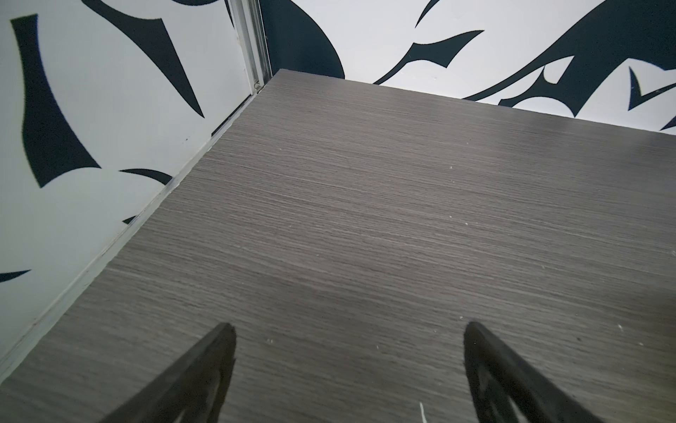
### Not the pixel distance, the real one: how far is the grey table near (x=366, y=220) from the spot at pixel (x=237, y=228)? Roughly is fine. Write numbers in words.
five inches

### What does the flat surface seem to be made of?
Wood or wood-effect laminate

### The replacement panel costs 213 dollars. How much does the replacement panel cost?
The replacement panel costs 213 dollars.

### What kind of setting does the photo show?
A mostly bare flat surface in a corner between two patterned panels

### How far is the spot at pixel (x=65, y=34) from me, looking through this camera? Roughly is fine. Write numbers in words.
seven inches

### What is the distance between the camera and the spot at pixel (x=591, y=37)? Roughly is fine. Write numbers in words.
twelve inches

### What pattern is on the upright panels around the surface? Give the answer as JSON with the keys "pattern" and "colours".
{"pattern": "bold curved and pointed shapes", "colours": ["dark", "white"]}

